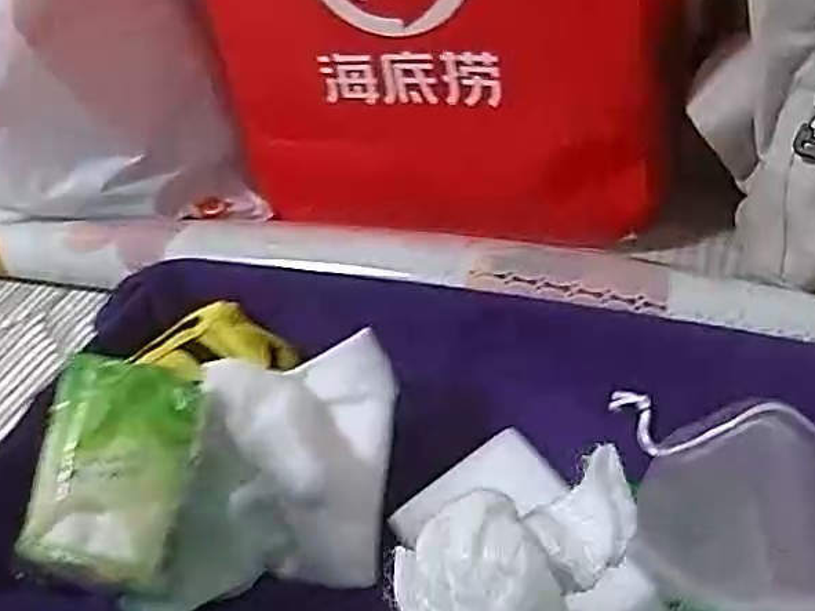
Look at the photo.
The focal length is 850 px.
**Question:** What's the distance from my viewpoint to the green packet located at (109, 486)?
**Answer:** 262 mm.

